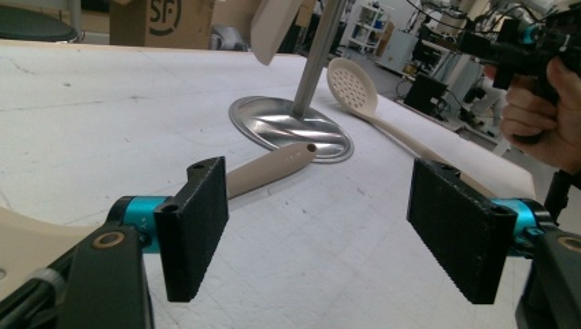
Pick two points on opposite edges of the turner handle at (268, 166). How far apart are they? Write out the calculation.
Physical size: about 2.2 cm
Opposite edges: (263, 155), (275, 179)
Apparent size = sqrt((275 - 263)^2 + (179 - 155)^2) = 27 px
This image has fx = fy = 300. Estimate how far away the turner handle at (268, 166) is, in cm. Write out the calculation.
Depth = focal length * physical size / apparent size = 300 * 2.2 / 27 = 24.4 cm
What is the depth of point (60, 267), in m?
0.062
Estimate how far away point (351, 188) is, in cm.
27.2
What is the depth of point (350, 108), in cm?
44.3
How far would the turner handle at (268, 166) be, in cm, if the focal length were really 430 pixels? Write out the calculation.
Depth = focal length * physical size / apparent size = 430 * 2.2 / 27 = 35.0 cm
